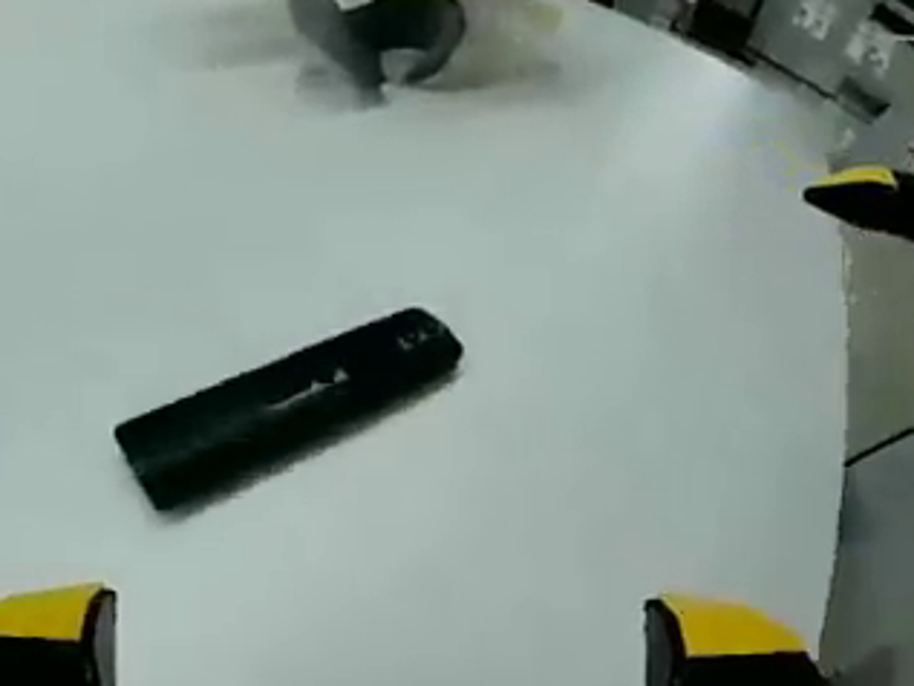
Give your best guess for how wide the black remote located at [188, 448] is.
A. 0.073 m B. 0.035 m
B
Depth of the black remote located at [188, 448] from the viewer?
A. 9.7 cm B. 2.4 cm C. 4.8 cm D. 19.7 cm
D
